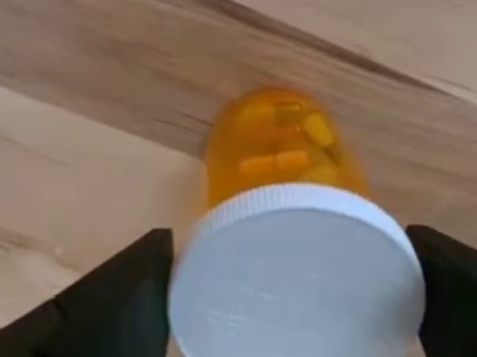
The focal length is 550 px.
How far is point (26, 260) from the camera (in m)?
0.170
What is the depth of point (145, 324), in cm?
8.1
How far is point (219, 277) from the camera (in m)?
0.088
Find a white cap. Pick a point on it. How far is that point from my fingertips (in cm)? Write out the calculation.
Where the fingertips would meet: at (298, 247), depth ≈ 10.9 cm
White cap: at (299, 283), depth ≈ 8.9 cm
Forward = object depth − fingertip depth = 8.9 − 10.9 = -2.0 cm
Right of the fingertips ≈ -0.2 cm
Down from the fingertips ≈ 0.3 cm
Distance = √(forward² + right² + down²) = √((-2.0)² + (-0.2)² + 0.3²) = 2.0 cm
